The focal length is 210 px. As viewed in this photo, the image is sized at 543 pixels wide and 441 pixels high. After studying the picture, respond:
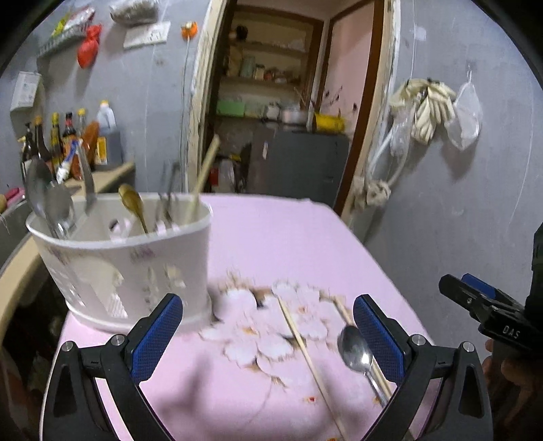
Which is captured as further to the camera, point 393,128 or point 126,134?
point 393,128

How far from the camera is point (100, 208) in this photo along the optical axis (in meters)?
0.153

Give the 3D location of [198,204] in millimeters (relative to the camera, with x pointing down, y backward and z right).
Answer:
(-27, -166, -58)

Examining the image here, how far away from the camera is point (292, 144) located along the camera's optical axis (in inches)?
41.79

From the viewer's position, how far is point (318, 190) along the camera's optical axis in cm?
126.9

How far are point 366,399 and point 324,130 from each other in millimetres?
1349

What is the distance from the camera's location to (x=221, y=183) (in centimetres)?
162.9

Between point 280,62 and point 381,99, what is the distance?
1427mm

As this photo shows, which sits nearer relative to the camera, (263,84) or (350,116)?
(350,116)

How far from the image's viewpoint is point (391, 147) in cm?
61.4

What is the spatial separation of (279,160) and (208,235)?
1042 mm

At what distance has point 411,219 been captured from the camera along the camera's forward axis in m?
0.694

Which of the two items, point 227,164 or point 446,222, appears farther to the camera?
point 227,164

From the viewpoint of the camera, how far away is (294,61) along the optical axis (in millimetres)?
1496

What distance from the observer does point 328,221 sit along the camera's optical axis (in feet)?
1.516

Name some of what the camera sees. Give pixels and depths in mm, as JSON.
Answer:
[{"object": "white utensil holder", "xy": [126, 268], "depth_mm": 123}, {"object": "open doorway", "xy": [288, 102], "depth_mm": 1743}, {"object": "wooden spoon", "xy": [133, 204], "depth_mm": 151}, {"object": "steel spoon", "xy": [356, 353], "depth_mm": 175}, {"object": "pink tablecloth", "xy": [272, 237], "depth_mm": 364}]

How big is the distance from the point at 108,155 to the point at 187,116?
12.03 inches

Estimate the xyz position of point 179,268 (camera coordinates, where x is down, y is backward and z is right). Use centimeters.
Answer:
(2.4, -14.8, -6.7)
